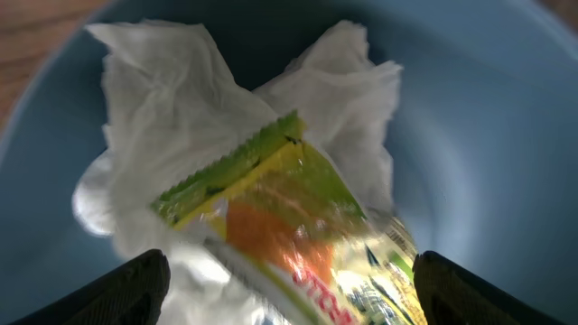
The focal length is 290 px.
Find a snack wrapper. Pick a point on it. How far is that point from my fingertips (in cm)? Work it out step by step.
Where the fingertips would meet: at (288, 266), depth ≈ 9.5 cm
Snack wrapper: at (267, 207), depth ≈ 9.5 cm
Ahead = object depth − fingertip depth = 9.5 − 9.5 = 0.0 cm
Right of the fingertips ≈ -0.7 cm
Down from the fingertips ≈ -2.0 cm
Straight-line distance = √(ahead² + right² + down²) = √(0.0² + (-0.7)² + (-2.0)²) = 2.1 cm
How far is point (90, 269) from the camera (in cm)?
11.4
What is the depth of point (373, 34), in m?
0.10
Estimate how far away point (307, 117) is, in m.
0.10
